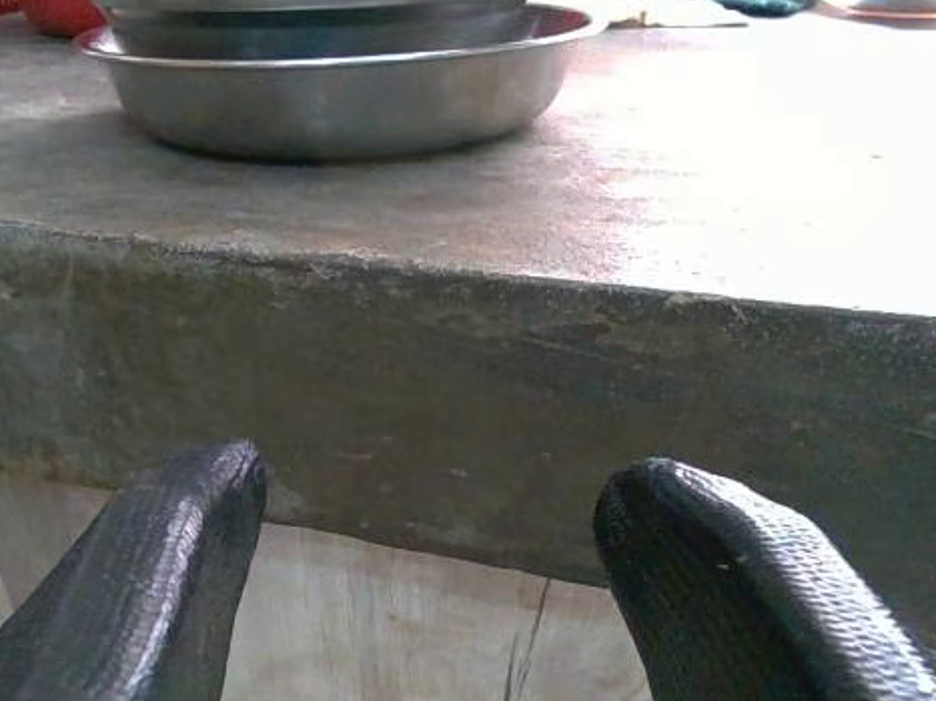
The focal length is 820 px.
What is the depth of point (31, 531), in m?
0.254
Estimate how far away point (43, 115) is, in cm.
30.8
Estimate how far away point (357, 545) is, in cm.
23.6
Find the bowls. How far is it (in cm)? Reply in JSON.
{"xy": [331, 65], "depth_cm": 20.1}
